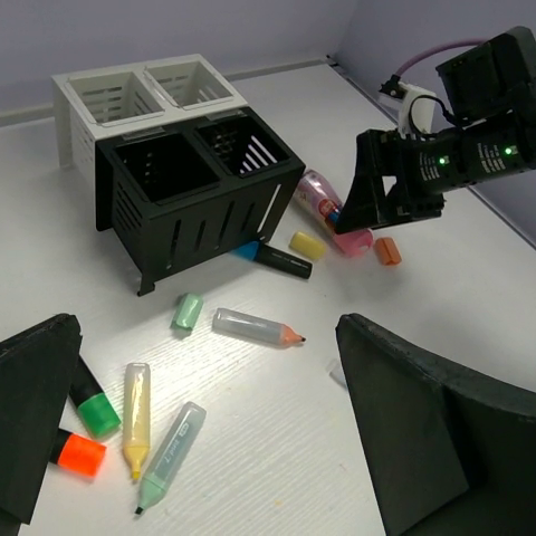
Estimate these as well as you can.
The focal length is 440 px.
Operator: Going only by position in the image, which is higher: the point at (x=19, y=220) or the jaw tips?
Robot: The point at (x=19, y=220)
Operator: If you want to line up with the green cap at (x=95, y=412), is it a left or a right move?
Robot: Left
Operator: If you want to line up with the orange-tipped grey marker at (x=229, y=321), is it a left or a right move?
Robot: Right
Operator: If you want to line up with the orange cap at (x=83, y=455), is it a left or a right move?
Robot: Left
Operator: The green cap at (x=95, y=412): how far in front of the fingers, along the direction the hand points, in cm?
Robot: Approx. 6 cm
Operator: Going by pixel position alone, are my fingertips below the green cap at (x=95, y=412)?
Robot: No
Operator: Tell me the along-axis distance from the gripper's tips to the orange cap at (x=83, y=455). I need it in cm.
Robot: Approx. 3 cm
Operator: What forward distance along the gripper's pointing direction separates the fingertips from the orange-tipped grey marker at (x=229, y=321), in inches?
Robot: Approx. 7 in
